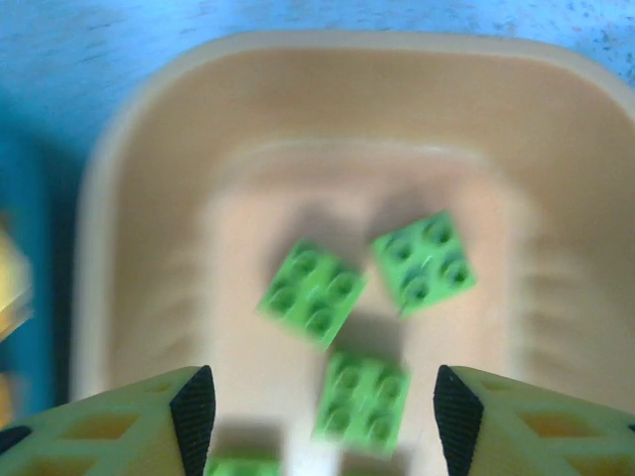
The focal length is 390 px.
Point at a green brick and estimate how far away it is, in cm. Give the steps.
Pixel: (422, 260)
Edge pixels: (385, 279), (463, 247)
Size in pixels = sqrt((463 - 385)^2 + (279 - 247)^2) = 84 px
Real size ≈ 3.2 cm
Distance = focal length * real size / size in pixels = 390 * 3.2 / 84 = 14.9 cm
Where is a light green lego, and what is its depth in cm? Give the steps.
Pixel: (362, 402)
Edge pixels: (322, 395), (401, 412)
Size in pixels = sqrt((401 - 322)^2 + (412 - 395)^2) = 81 px
Real size ≈ 3.1 cm
Distance = focal length * real size / size in pixels = 390 * 3.1 / 81 = 14.9 cm
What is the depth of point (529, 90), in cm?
11.5
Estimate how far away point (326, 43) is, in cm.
10.4
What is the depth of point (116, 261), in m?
0.110
